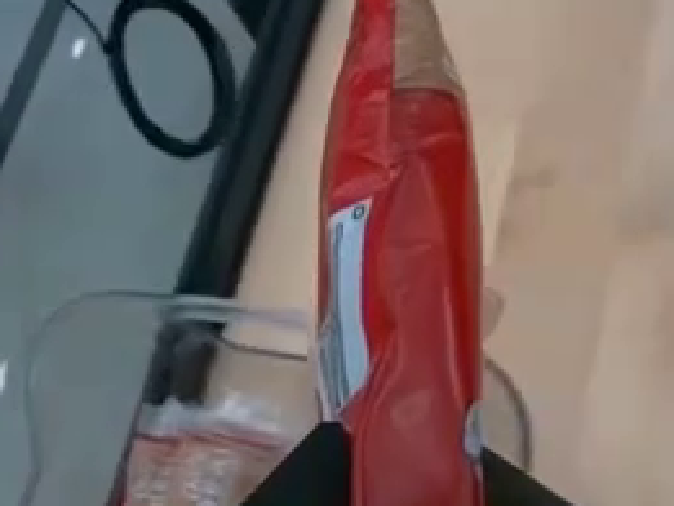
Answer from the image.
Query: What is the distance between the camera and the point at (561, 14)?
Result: 0.387 metres.
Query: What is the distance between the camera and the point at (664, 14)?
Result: 0.369 metres.
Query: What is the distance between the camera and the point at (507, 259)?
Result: 0.343 metres.
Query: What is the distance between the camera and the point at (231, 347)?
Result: 0.365 metres.
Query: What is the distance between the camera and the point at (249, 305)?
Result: 0.372 metres.
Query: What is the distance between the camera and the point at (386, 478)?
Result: 0.076 metres.
